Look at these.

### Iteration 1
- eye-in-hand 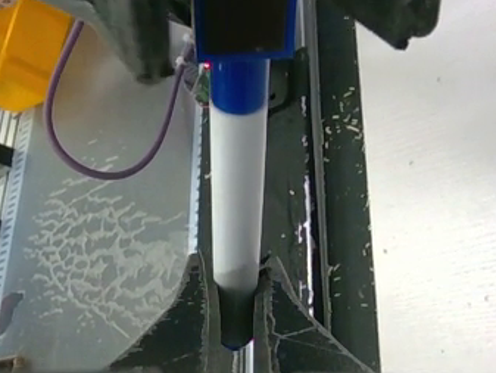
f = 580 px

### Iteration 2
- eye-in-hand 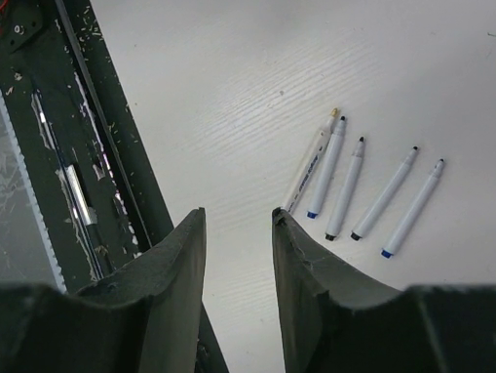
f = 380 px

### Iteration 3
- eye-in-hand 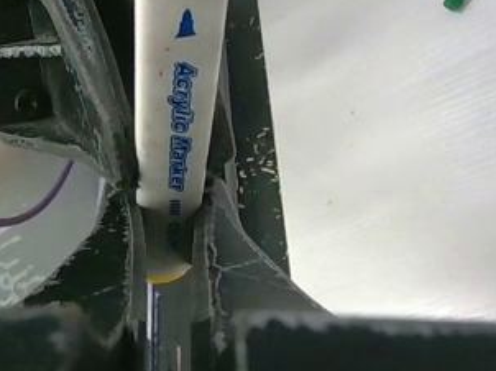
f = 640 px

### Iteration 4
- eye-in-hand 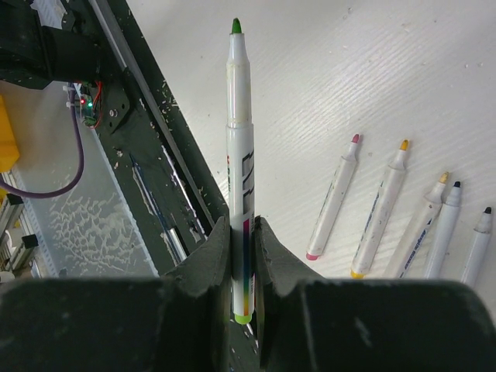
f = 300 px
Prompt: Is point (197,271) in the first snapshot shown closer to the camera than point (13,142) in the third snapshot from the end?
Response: yes

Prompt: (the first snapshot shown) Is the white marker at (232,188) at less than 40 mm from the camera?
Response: no

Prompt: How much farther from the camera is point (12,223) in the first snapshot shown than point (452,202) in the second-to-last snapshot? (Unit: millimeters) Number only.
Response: 399

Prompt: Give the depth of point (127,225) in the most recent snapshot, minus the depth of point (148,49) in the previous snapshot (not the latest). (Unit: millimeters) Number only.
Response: 343

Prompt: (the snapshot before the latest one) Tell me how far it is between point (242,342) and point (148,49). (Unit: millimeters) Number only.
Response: 62

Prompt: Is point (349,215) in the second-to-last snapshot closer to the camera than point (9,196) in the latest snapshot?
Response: yes

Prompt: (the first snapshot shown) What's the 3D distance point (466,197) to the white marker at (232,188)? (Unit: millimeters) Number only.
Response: 277

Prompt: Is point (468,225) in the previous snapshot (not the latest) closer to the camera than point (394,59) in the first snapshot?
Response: yes

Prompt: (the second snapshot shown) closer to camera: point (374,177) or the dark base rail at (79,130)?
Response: point (374,177)

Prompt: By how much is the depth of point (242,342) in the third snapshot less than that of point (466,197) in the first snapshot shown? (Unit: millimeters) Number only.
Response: 305

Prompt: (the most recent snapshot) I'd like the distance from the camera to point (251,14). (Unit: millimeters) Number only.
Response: 265

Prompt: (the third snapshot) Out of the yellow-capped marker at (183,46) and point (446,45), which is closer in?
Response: yellow-capped marker at (183,46)

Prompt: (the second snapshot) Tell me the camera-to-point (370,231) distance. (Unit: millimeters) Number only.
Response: 303

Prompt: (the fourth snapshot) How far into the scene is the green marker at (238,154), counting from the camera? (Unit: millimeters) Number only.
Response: 108

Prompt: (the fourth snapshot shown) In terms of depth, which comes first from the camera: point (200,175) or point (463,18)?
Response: point (463,18)

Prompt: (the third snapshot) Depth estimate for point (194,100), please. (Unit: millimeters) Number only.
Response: 96

